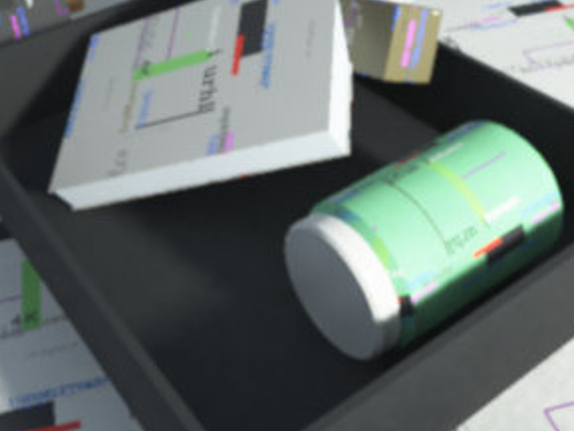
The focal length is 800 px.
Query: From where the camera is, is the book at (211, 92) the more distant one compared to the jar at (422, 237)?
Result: yes
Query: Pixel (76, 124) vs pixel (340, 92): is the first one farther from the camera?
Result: yes
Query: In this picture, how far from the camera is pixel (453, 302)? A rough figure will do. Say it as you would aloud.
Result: four hundred twenty-two millimetres
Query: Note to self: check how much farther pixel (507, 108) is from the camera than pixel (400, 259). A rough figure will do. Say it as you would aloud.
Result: one hundred thirty millimetres
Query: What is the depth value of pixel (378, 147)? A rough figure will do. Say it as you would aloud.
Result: five hundred eighty-five millimetres
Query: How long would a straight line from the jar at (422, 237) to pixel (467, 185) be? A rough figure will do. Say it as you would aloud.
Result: forty-three millimetres
